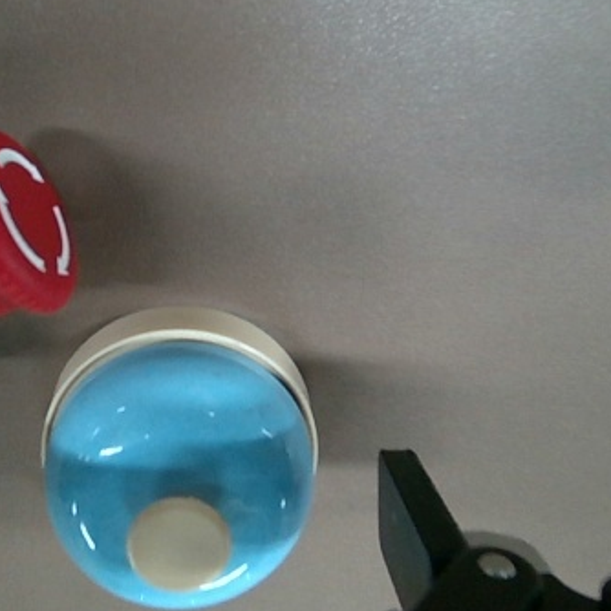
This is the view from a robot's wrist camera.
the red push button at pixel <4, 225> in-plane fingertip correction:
3 cm to the left; 6 cm up
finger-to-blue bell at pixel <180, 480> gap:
3 cm
